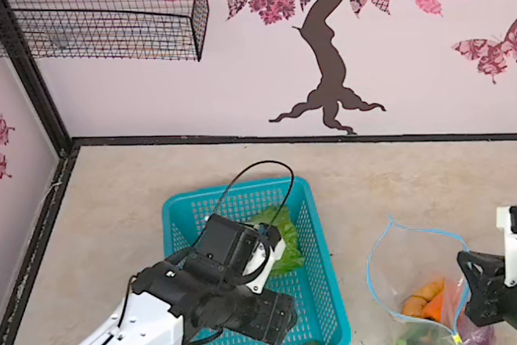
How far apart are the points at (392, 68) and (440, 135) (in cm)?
20.4
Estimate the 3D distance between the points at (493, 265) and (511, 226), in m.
0.052
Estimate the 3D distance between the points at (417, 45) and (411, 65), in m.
0.049
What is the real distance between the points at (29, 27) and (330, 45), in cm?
57.4
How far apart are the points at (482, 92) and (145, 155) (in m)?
0.732
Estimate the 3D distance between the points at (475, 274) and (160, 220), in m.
0.540
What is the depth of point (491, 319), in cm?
66.6
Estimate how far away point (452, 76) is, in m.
1.167
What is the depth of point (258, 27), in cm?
107.3
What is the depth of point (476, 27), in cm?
108.2
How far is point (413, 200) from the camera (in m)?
1.140
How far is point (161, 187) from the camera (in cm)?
116.5
